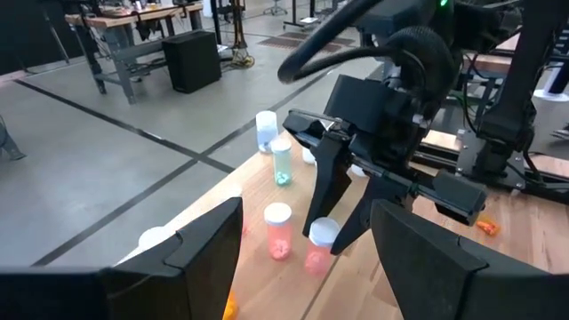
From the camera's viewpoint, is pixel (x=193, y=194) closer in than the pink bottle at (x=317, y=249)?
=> No.
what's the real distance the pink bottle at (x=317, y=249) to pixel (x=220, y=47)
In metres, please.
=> 4.447 m.
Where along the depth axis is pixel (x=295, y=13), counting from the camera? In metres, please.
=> 6.108 m.
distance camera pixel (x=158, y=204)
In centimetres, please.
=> 186.4 cm.
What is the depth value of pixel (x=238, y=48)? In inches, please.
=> 177.4 in.
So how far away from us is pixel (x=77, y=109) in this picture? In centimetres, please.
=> 308.8 cm.
